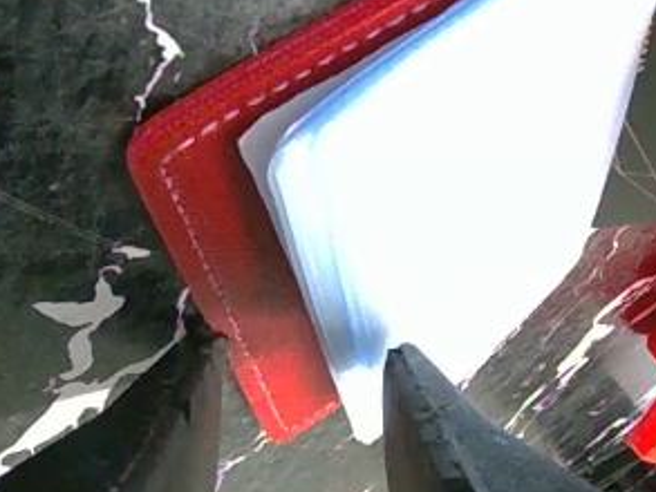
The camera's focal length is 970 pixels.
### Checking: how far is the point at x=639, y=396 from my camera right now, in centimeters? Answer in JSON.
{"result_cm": 45.1}

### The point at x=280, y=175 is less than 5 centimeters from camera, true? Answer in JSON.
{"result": false}

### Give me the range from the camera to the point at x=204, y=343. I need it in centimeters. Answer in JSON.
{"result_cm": 14.0}

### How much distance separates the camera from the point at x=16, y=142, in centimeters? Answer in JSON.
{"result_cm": 9.2}

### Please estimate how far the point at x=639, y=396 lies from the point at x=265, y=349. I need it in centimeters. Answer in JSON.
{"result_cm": 34.6}

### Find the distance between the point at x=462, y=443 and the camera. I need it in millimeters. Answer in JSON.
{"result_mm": 99}

